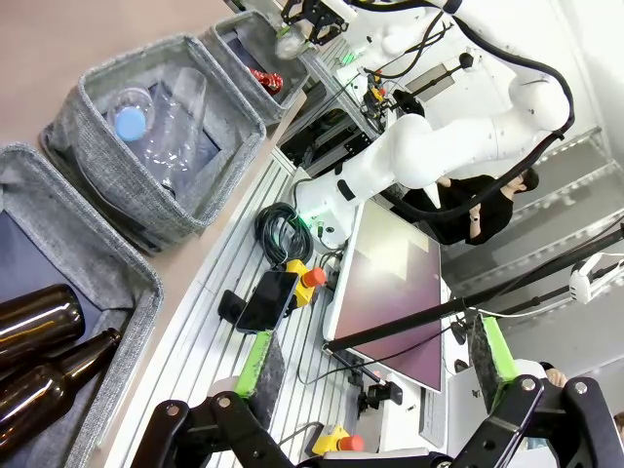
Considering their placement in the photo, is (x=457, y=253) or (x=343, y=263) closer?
(x=343, y=263)

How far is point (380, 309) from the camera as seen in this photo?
89.7 centimetres

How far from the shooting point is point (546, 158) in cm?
302.3

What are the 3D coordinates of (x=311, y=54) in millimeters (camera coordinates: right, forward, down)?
(-3, 1685, -971)

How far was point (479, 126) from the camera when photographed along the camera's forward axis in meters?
0.672

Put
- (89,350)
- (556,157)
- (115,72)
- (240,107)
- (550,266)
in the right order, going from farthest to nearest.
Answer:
(556,157) → (240,107) → (550,266) → (115,72) → (89,350)

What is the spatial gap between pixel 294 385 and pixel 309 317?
17.6cm

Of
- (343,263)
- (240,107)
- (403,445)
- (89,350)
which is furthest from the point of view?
(343,263)

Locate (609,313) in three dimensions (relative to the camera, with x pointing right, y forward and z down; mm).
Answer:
(2149, 1860, 536)

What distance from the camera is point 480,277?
2795mm

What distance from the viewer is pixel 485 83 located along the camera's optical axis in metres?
2.778

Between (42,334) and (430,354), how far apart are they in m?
0.891

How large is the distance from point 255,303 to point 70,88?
45.3cm

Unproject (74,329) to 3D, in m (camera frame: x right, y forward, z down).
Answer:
(-0.192, 0.235, 0.073)

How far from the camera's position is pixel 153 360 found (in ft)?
1.569

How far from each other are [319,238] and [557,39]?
3.128 metres

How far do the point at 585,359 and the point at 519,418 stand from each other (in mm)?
2663

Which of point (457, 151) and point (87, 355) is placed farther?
point (457, 151)

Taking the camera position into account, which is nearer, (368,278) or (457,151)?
(457,151)

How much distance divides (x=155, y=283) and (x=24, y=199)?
173 mm

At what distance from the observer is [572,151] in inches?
109.90

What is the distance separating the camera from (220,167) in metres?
0.541

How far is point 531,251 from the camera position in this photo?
2544mm
